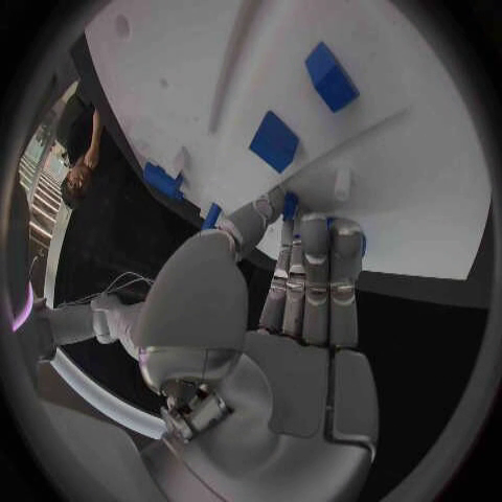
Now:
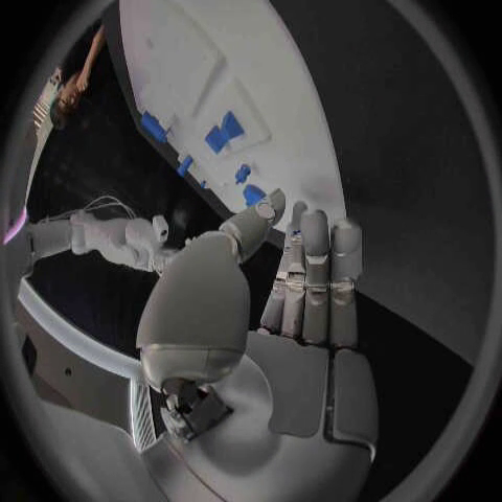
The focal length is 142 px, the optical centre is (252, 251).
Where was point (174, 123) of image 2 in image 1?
[184, 165]
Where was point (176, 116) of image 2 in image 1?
[185, 151]
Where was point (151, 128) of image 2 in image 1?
[159, 183]
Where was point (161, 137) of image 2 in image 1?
[174, 192]
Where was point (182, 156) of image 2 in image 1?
[204, 208]
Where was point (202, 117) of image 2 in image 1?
[229, 121]
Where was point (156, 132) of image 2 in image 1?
[167, 187]
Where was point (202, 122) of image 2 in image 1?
[230, 133]
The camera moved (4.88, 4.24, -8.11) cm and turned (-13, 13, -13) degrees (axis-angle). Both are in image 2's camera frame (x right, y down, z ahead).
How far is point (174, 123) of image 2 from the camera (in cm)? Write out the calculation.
In image 1: (184, 165)
Lens distortion: too large to triangulate
Depth by eye ≈ 19.0 cm
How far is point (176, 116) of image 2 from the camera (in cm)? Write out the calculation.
In image 1: (185, 151)
Lens distortion: too large to triangulate
Depth by eye ≈ 16.6 cm
